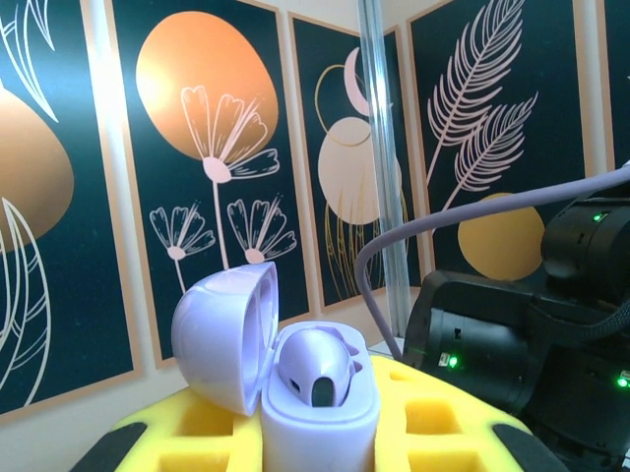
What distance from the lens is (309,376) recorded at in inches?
2.52

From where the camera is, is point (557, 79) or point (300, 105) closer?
point (557, 79)

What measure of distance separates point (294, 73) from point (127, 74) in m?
0.34

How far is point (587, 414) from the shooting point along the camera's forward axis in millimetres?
196

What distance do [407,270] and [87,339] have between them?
0.69 m

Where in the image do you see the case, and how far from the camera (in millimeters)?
(320, 414), 60 millimeters

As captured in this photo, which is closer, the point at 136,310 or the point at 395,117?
the point at 136,310

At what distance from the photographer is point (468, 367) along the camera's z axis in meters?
0.20

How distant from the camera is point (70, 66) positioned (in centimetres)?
53.7

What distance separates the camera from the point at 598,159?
64.5 cm

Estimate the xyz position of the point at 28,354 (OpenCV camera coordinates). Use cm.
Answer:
(-36.9, 15.1, 49.9)

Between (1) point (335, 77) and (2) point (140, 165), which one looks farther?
(1) point (335, 77)

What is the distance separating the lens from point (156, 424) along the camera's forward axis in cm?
6.2

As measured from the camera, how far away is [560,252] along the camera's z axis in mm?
225

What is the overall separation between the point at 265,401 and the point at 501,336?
17.5 cm

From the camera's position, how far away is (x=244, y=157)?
718mm

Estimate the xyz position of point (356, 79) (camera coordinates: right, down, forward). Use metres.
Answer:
(0.104, -0.378, 0.923)

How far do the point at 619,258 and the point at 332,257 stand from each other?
0.68m
